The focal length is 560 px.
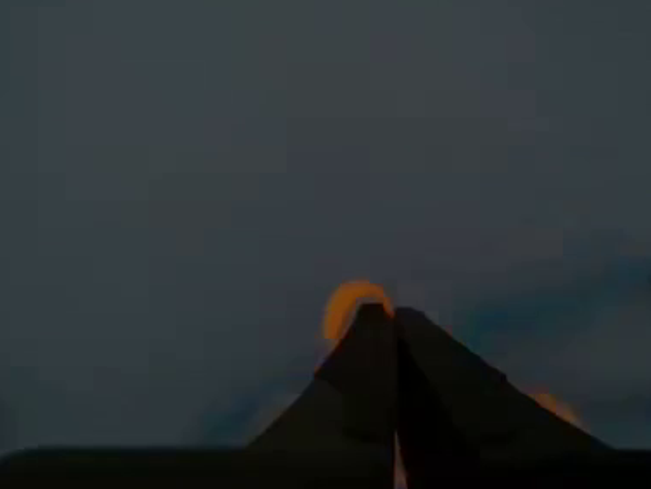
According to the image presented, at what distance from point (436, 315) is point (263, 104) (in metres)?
0.071

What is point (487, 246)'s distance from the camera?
14.9 centimetres

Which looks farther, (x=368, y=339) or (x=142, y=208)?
(x=142, y=208)

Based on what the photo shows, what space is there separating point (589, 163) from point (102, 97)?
0.129 meters

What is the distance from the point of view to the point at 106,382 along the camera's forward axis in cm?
14.0

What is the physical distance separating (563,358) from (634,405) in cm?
2.6

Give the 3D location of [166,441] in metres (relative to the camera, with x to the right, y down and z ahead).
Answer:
(-0.040, 0.049, 0.142)

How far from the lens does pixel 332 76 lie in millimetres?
144

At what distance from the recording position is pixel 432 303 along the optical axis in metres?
0.148

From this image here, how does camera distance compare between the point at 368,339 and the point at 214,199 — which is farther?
the point at 214,199

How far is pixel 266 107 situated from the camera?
142 mm

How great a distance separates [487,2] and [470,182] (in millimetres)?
48

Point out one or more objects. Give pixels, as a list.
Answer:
- orange rubber band (354, 308)
- blue band (638, 336)

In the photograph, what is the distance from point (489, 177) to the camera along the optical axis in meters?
0.148

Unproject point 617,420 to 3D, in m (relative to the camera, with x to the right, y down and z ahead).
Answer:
(0.082, 0.049, 0.153)

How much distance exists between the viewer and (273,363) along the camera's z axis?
5.66 inches

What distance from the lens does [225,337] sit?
14.3 centimetres
